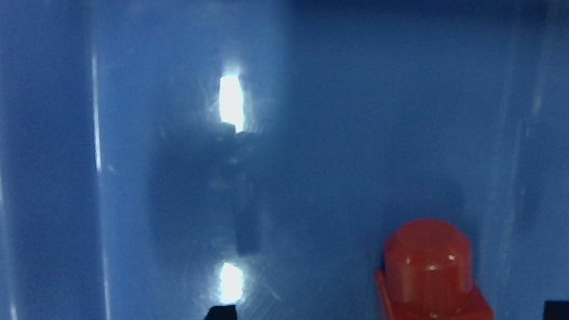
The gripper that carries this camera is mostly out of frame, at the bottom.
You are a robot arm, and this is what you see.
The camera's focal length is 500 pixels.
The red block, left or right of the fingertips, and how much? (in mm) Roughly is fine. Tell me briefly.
I'd say 15 millimetres right.
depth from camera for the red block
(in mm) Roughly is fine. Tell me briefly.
Approximately 152 millimetres.
